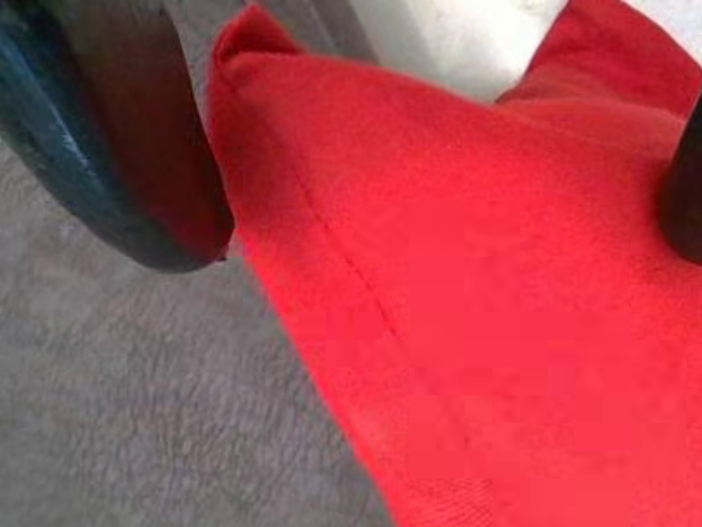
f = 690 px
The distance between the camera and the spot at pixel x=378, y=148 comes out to 3.7 inches.
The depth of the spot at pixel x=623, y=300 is 3.8 inches.
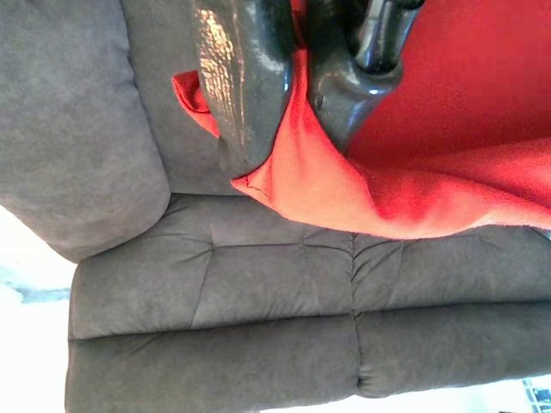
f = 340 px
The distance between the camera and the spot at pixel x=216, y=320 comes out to 32.5 inches.
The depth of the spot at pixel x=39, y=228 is 25.6 inches.
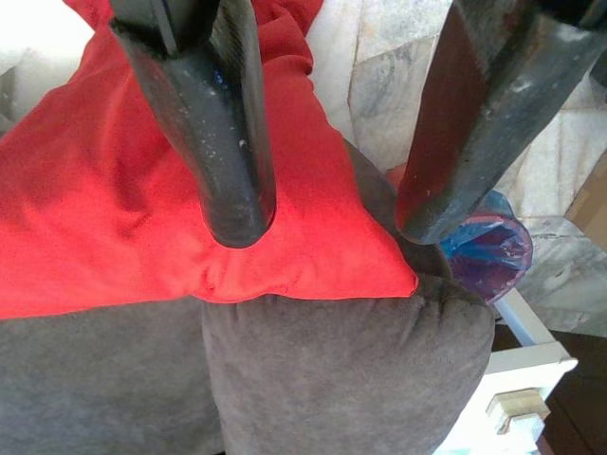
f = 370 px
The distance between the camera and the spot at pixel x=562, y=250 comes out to 42.3 inches.
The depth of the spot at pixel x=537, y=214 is 38.2 inches.
